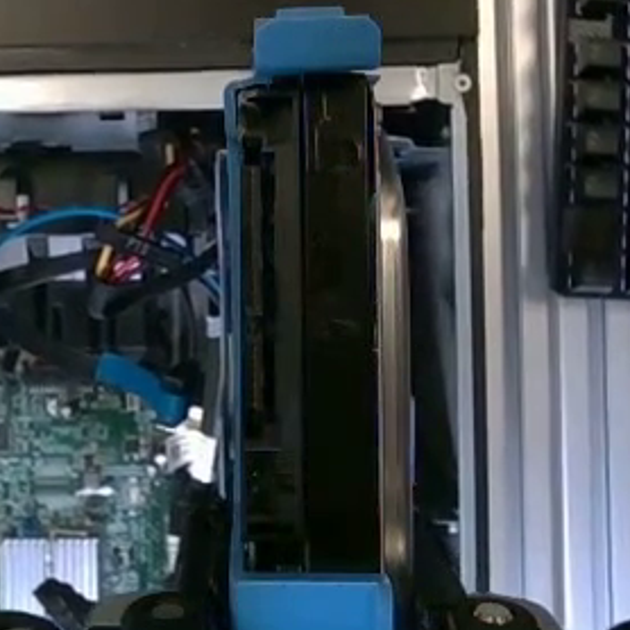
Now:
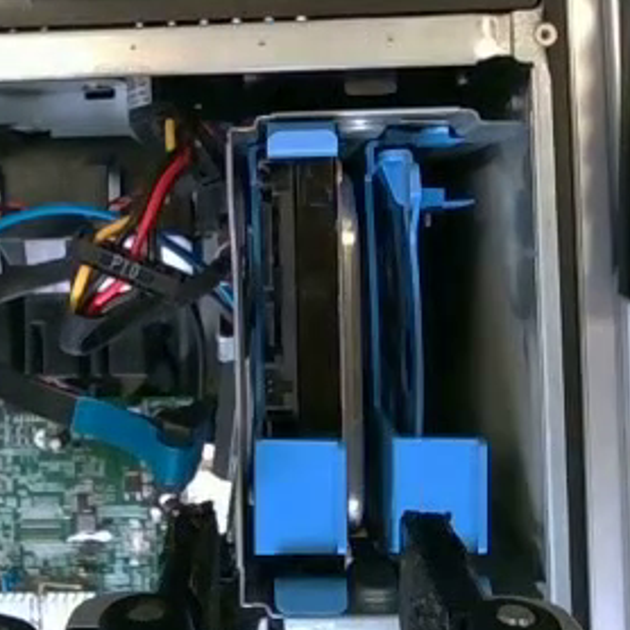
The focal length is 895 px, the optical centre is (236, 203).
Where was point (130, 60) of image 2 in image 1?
[140, 97]
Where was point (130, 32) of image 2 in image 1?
[141, 76]
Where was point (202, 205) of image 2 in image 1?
[195, 210]
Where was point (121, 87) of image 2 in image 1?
[130, 112]
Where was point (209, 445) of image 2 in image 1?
[197, 408]
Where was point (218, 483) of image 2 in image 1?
[205, 440]
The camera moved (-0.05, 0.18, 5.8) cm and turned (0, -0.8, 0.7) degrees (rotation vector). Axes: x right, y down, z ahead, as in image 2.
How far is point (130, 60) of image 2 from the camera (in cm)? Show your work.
In image 1: (140, 97)
Lens distortion: small
With the camera's turn undone = (140, 97) rotated by (0, 0.8, -0.7) degrees = (151, 98)
Shift in y = 98 − 60 = 38 px
Pixels from centre = 98 − 203 = -105 px
Depth = (focal length × move down − pixels from centre × move ahead) / shift = (895 × 0.18 − (-105) × 5.8) / 38 = (161.1 − (-609)) / 38 = 770.1 / 38 = 20.3 cm
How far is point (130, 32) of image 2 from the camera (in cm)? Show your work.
In image 1: (141, 76)
Lens distortion: small
With the camera's turn undone = (141, 76) rotated by (0, 0.8, -0.7) degrees = (152, 77)
Shift in y = 77 − 32 = 45 px
Pixels from centre = 77 − 203 = -126 px
Depth = (focal length × move down − pixels from centre × move ahead) / shift = (895 × 0.18 − (-126) × 5.8) / 45 = (161.1 − (-730.8)) / 45 = 891.9 / 45 = 19.8 cm
